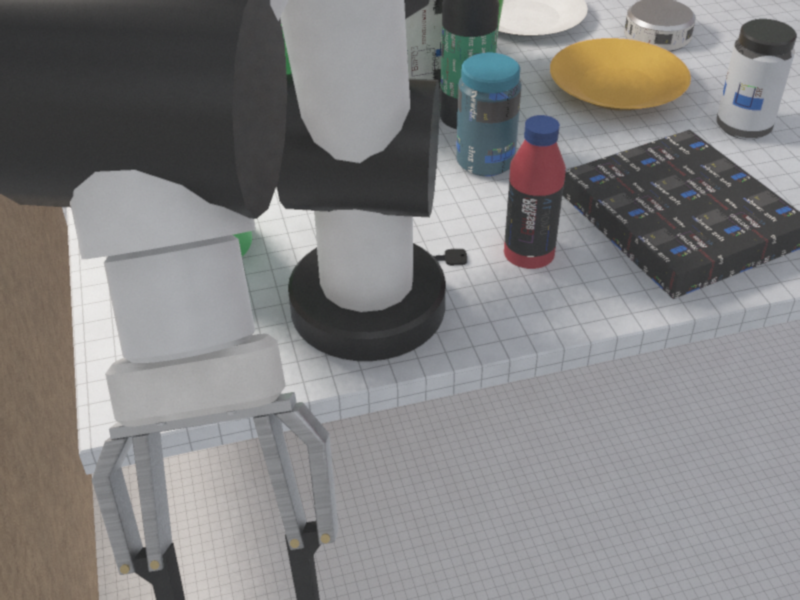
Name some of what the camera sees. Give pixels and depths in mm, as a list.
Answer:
- can (660, 23): 1217 mm
- plate (620, 73): 1190 mm

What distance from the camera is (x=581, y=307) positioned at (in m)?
0.893

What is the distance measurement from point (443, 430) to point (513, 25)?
69.6cm

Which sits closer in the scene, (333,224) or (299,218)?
(333,224)

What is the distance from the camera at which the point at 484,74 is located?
0.971 m

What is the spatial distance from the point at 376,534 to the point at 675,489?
0.482m

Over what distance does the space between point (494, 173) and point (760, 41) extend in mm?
303

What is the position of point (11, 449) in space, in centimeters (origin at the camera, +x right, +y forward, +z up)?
(-41.9, 106.0, -16.1)

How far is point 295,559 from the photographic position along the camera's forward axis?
47.7 centimetres

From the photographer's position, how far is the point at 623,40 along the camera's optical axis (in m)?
1.212

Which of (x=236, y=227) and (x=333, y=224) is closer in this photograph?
(x=236, y=227)

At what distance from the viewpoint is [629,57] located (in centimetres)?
120.5

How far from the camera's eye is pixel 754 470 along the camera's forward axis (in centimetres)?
159.4

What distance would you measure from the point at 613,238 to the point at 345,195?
0.325 m

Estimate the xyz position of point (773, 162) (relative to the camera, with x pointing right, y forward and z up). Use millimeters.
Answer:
(401, 1057, 148)

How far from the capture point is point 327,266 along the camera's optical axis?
826 millimetres

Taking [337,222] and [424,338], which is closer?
[337,222]

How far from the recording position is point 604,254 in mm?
947
